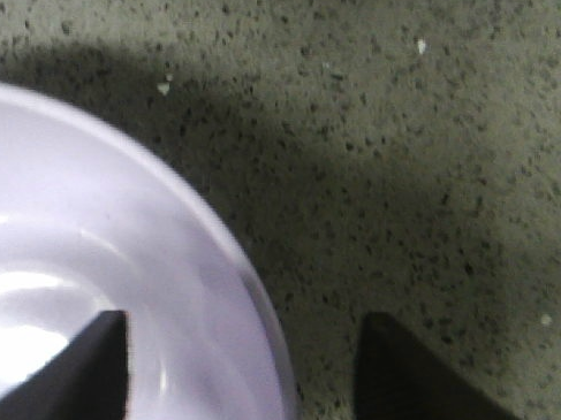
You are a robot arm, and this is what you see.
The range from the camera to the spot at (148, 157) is 103 millimeters.
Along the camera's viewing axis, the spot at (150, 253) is 137 millimeters out.
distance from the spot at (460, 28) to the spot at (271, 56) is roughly 54 millimeters
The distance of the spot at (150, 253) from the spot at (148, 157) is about 41 millimeters.
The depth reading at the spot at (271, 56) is 159 millimeters.
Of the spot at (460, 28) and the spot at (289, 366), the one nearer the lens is the spot at (289, 366).
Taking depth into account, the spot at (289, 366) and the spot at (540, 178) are 101 millimeters apart.
